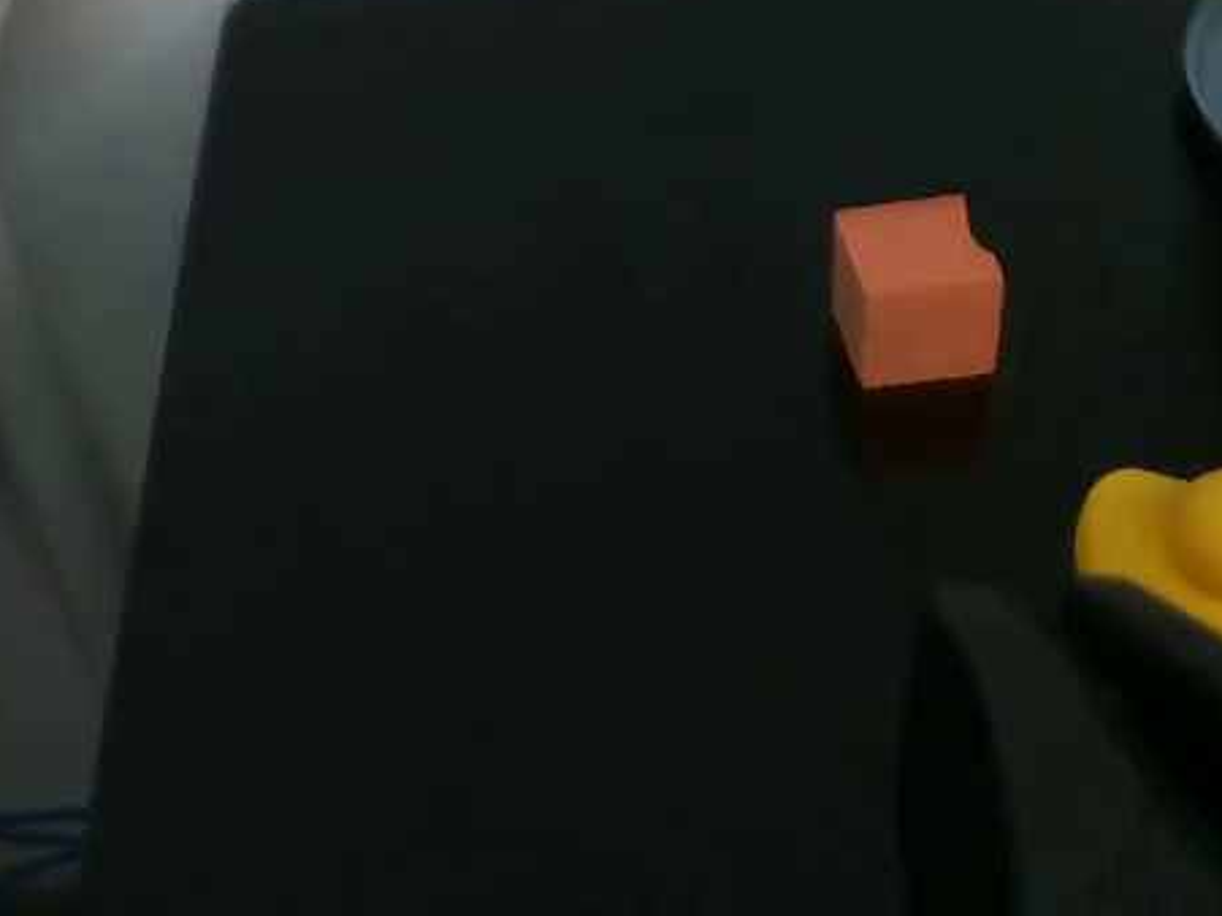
If the gripper were directly over the orange cube at [914, 285] but should be over the yellow duck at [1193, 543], which way should it shift to correct the error, right or left?
A) right
B) left
A
Picture a shutter sliding down over the image from the top. Which gets covered first: the yellow duck or the orange cube at [914, 285]?
A) the orange cube
B) the yellow duck
A
Is the list [the yellow duck, the orange cube at [914, 285]] already sorted by image x from largest to smallest, with x growing rightward?
A) yes
B) no
A
In a coordinate system for this image where y increases upward, would the orange cube at [914, 285] get a lower y value than the yellow duck?
A) yes
B) no
B
